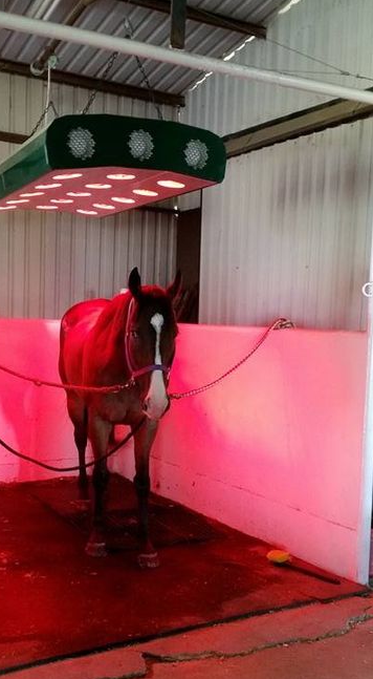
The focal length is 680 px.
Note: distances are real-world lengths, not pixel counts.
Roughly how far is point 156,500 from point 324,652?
260 cm

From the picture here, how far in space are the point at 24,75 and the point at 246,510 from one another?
181 inches

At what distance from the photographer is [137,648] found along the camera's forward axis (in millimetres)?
2862

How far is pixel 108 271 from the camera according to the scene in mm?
7125

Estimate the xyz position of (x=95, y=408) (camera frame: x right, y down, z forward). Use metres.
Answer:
(-0.58, 0.44, 4.28)

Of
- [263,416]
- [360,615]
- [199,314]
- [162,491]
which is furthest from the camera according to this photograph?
[199,314]

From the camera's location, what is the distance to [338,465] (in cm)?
384

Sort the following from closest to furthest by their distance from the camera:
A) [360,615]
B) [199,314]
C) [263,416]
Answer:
1. [360,615]
2. [263,416]
3. [199,314]

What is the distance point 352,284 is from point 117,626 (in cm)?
291

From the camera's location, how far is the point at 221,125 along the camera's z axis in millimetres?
6541

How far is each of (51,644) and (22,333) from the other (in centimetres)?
341

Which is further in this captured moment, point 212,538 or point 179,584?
point 212,538

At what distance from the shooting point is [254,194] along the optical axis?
5909mm

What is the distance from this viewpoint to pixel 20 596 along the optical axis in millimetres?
3375

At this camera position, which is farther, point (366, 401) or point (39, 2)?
point (39, 2)

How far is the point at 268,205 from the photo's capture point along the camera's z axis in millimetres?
5727

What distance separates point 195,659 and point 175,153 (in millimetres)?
2361

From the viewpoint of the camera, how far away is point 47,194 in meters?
4.57

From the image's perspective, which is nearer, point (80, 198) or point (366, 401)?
point (366, 401)

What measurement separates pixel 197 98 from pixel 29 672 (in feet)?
18.9

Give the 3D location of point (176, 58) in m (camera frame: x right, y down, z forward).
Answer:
(-0.05, -1.30, 3.18)

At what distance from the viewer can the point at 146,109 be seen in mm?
7255

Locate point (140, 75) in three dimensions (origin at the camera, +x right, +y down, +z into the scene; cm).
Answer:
(-45, -260, 675)
